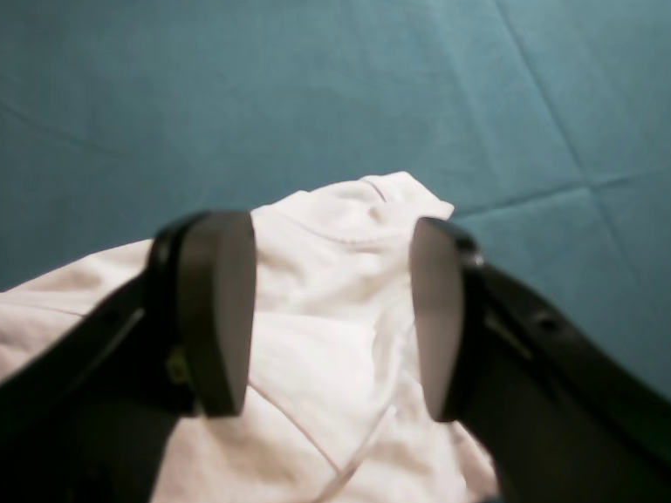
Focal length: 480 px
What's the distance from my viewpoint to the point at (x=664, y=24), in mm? roughly 432 mm
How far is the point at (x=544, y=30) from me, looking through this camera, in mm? roughly 396 mm
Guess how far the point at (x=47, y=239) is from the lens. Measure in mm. roughly 258 mm
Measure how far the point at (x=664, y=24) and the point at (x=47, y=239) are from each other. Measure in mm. roughly 517 mm
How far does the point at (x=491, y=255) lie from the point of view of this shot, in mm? roughly 299 mm
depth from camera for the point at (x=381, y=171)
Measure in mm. roughly 310 mm
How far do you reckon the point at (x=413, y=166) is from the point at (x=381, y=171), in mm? roughly 22 mm
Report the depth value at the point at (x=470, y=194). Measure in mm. roughly 316 mm
